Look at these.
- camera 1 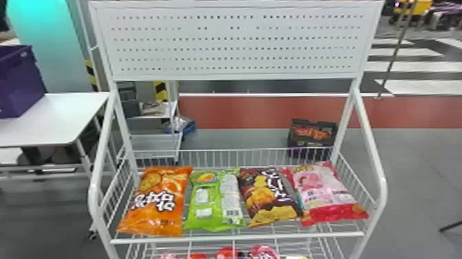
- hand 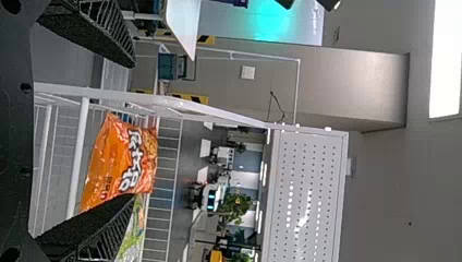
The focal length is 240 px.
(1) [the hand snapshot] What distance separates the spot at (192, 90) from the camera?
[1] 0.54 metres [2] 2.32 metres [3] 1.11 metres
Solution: 2
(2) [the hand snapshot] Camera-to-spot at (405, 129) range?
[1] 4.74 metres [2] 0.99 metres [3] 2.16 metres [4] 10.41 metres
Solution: 3
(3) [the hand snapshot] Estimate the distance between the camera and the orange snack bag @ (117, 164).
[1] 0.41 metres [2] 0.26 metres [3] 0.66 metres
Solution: 1
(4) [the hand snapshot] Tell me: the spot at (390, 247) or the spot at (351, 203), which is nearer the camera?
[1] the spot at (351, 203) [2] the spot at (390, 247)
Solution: 2
